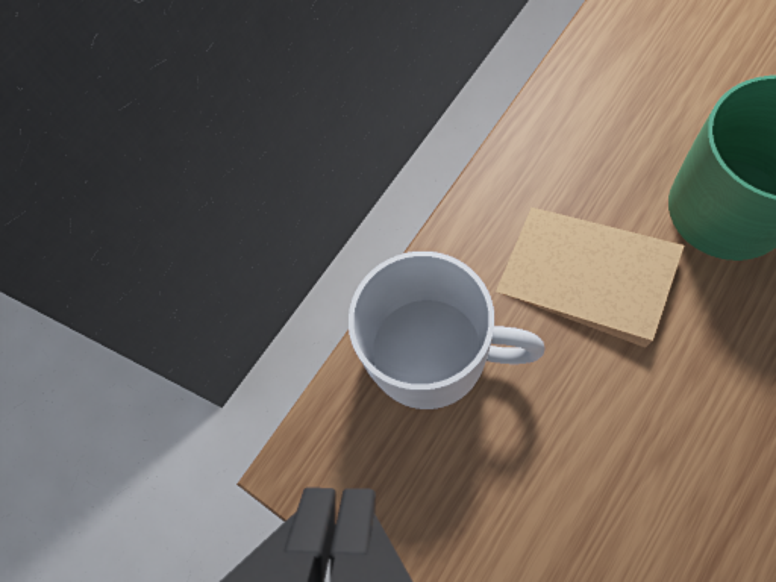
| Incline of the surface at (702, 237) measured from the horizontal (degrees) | 87 |
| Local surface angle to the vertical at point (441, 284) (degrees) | 2 |
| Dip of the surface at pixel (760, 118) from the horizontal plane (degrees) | 89 |
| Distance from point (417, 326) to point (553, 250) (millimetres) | 105 |
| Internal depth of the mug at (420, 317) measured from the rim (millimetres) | 67 |
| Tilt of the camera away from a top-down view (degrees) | 22 |
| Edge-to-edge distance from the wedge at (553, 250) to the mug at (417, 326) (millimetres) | 24 |
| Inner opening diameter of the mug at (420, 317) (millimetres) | 75 |
